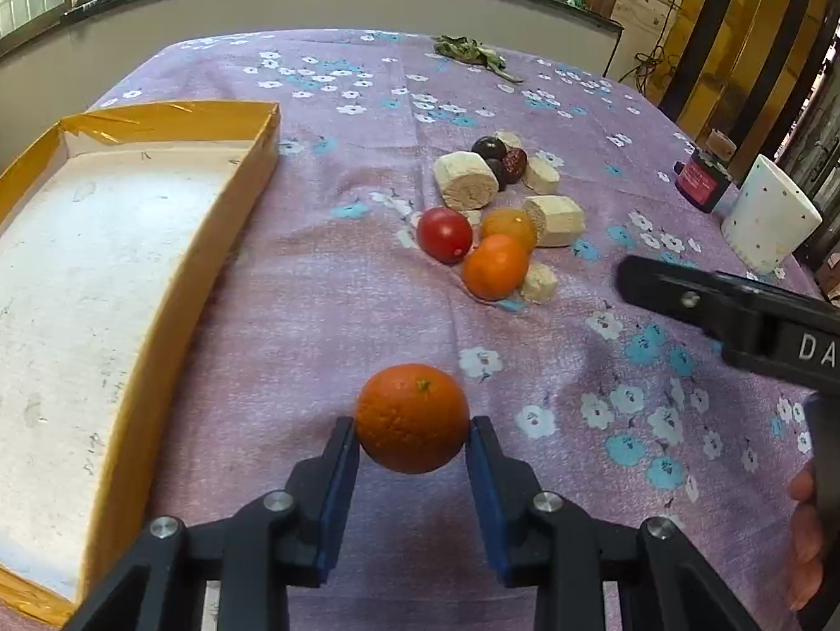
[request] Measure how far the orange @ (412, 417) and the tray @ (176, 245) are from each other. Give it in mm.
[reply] Just about 179 millimetres.
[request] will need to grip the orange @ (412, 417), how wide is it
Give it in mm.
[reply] It's about 34 millimetres across.
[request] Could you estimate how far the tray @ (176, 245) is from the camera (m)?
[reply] Maybe 0.194 metres.
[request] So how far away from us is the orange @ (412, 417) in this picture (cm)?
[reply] It's roughly 10.4 centimetres from the lens.
